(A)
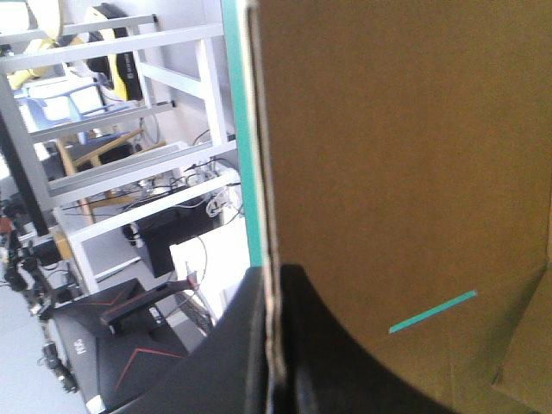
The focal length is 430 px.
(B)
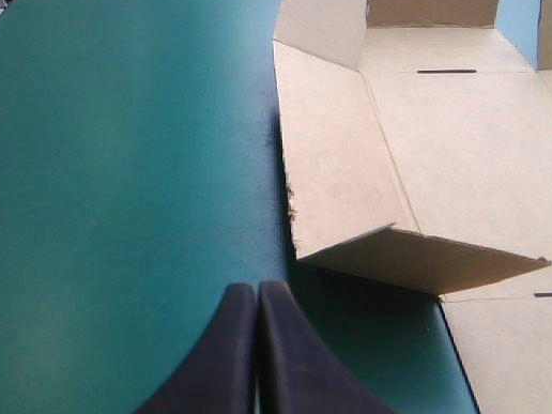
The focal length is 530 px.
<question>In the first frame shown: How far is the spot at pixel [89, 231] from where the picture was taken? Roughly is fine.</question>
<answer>1971 mm</answer>
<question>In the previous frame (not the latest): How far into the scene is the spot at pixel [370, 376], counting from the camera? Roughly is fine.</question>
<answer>67 mm</answer>
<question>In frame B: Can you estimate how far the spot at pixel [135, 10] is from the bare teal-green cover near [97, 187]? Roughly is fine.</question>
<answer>336 mm</answer>
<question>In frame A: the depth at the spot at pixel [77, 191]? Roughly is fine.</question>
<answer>1911 mm</answer>
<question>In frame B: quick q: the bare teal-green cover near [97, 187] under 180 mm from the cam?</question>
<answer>No</answer>
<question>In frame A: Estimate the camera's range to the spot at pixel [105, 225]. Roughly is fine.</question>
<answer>2024 mm</answer>
